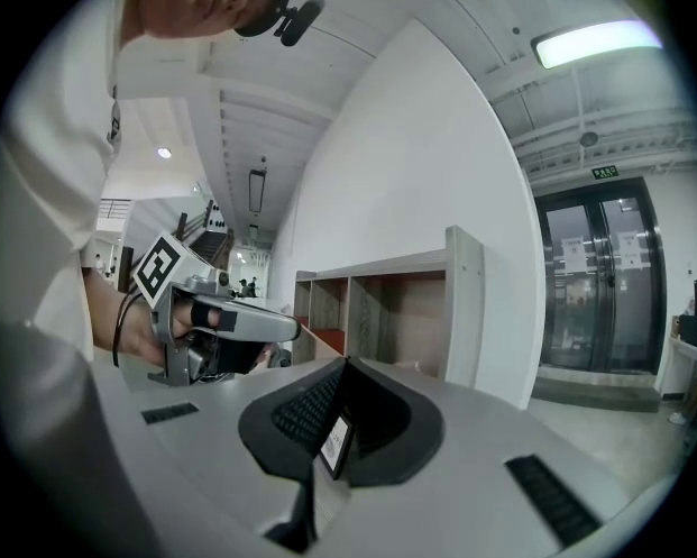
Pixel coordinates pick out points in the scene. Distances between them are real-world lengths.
How far does the spot at pixel column 231, row 159 sit from the spot at pixel column 317, row 344? Tell me briefly.
Answer: ~8.8 feet
Find the depth of the spot at pixel column 378, row 368. Tell me briefly.
Answer: Approximately 0.3 feet.
Based on this photo, what's the distance between the spot at pixel column 290, row 286 and the spot at pixel column 378, row 368? Tell me briefly.
Answer: I'd say 6.0 feet.
Quick one: depth of the spot at pixel column 422, row 259? Tell me briefly.
Answer: Close to 1.3 feet.
